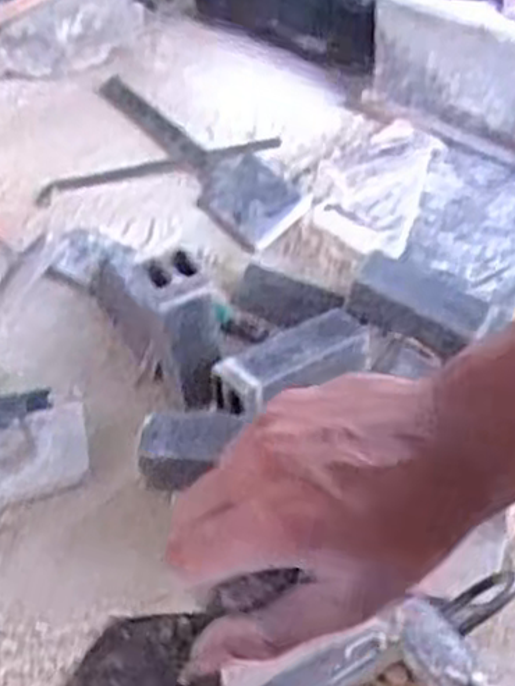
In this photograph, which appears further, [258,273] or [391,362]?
[258,273]

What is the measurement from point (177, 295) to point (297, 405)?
1.049 feet

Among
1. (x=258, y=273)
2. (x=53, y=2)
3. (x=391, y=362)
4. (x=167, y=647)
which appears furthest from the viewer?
(x=53, y=2)

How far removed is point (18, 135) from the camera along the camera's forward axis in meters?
1.00

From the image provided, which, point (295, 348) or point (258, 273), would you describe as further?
point (258, 273)

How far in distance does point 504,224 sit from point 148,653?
57.2cm

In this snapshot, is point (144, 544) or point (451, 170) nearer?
point (144, 544)

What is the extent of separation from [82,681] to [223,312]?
1.580ft

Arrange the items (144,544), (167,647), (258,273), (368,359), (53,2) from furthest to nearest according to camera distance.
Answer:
(53,2) → (258,273) → (368,359) → (144,544) → (167,647)

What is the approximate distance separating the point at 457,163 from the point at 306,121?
0.525ft

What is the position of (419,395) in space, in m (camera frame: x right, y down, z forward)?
(0.057, 0.019, 0.355)

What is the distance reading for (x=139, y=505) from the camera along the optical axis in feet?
2.21

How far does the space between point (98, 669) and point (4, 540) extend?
34.3 centimetres

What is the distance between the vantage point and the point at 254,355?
696mm

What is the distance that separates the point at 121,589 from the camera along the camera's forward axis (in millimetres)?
630

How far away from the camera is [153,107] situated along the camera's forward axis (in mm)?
992

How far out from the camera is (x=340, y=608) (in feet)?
1.16

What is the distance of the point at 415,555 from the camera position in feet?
1.11

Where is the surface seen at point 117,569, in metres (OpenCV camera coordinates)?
(-0.090, 0.146, 0.643)

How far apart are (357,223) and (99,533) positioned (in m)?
0.35

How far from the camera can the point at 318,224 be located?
2.805 ft

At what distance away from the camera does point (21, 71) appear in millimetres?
1069

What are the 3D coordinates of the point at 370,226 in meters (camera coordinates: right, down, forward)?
(0.096, -0.097, 0.860)
